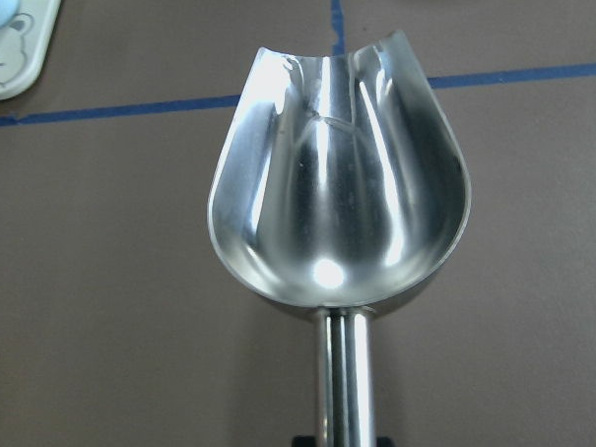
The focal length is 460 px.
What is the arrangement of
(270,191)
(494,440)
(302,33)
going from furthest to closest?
(302,33) → (494,440) → (270,191)

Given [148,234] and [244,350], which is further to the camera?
[148,234]

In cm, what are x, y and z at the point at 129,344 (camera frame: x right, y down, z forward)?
(-10.7, 7.6, 29.1)

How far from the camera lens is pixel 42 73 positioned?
392 mm

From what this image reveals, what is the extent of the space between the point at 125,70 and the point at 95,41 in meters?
0.049

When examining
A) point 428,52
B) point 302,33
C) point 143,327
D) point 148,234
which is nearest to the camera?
point 143,327

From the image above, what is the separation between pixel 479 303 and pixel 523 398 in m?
0.054

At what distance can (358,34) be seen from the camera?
35.6cm

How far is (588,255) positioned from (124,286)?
0.291 metres

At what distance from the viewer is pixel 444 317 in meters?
0.267

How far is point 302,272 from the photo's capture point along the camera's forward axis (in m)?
0.167

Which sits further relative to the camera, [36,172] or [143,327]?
[36,172]

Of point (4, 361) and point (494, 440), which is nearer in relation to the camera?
point (494, 440)

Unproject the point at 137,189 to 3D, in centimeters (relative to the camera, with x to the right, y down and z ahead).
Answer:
(-11.7, -2.5, 33.4)

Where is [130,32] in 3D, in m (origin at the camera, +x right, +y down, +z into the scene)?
(-0.145, -0.165, 0.394)

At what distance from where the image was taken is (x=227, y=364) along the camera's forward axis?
0.277 meters

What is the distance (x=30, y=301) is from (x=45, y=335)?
2.8 centimetres

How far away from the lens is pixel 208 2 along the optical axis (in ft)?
1.294

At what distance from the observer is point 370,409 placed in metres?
0.124

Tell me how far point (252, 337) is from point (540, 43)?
11.44 inches

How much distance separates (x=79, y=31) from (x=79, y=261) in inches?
8.64

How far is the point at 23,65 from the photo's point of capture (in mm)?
394

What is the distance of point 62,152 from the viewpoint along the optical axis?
1.170 feet
